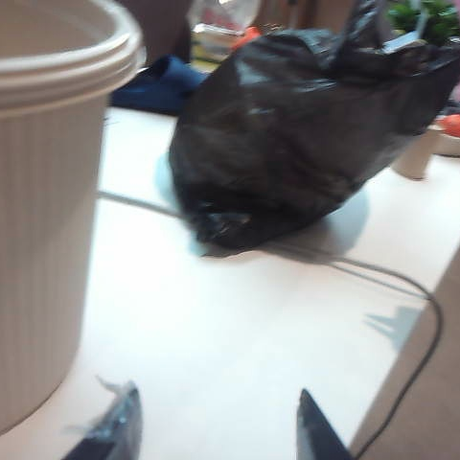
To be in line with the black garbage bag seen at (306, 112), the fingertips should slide 5.3cm to the right.
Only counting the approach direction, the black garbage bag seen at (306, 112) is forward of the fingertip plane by 39.3cm.
